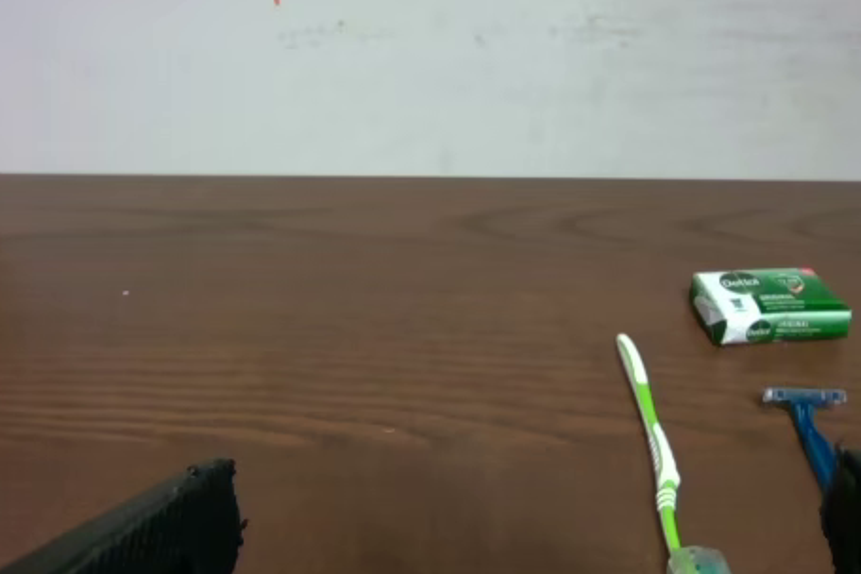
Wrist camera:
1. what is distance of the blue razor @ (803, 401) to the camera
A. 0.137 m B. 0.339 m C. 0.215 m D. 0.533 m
B.
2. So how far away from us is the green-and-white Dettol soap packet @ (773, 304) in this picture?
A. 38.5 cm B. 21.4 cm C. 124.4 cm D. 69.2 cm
A.
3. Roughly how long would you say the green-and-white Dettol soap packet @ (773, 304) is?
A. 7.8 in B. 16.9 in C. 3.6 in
C.
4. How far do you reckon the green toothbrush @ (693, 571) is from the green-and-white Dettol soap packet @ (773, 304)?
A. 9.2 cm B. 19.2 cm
B.
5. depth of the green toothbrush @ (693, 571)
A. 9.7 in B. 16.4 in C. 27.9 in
A.
